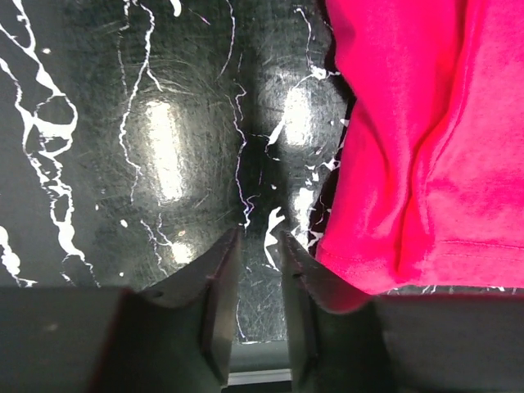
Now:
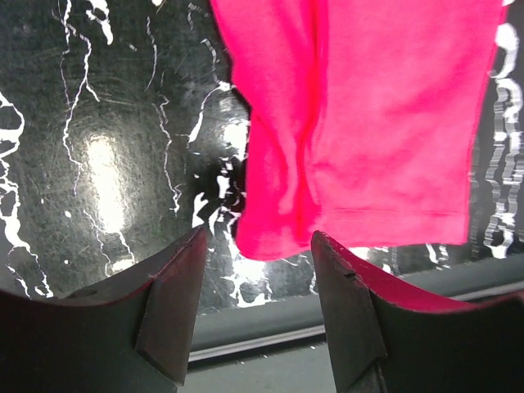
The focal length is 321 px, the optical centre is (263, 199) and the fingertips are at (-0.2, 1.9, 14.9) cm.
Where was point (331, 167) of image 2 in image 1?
[451, 187]
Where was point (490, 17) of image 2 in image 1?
out of view
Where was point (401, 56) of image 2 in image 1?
out of view
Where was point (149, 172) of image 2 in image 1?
[217, 179]
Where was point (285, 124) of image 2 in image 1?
[404, 128]
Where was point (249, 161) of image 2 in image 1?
[341, 172]
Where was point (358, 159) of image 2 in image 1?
[490, 177]
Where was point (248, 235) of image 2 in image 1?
[330, 262]
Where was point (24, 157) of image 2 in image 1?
[78, 157]
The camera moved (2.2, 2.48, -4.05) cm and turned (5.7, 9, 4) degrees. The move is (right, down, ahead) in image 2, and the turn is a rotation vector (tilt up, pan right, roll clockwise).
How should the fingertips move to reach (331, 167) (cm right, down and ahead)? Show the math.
Same point in image 1: (451, 187)
Lens distortion: small
Corrected for the turn = (451, 187) rotated by (-5.7, -9, -4) degrees = (388, 208)
Disparity in x = 388 - 331 = 57 px
Pixels from centre = 388 - 263 = 125 px
Depth = (focal length × move right - pixels from centre × move ahead) / disparity = (321 × 2.2 - 125 × (-4.05)) / 57 = (706.2 - (-506.25)) / 57 = 1212.45 / 57 = 21.3 cm
Right of the camera = (x - centre x) × depth / focal length = (331 - 263) × 21.3 / 321 = 4.5 cm
Down from the camera = (y - centre y) × depth / focal length = (167 - 199) × 21.3 / 321 = -2.1 cm
Offset = (right, down, depth) - fingertips = (4.5, -2.1, 21.3) - (-0.2, 1.9, 14.9) = (4.7, -4.0, 6.4) cm
Would the fingertips close on that exact spot? no
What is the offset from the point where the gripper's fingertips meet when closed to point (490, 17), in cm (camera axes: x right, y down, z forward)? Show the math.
Same point in image 1: out of view, so can't triangulate
Estimated depth ≈ 20.5 cm
Right of the camera ≈ 14.7 cm
Down from the camera ≈ -11.8 cm
Offset = (right, down, depth) - fingertips = (14.7, -11.8, 20.5) - (-0.2, 1.9, 14.9) = (14.9, -13.7, 5.6) cm
Would the fingertips close on that exact spot? no
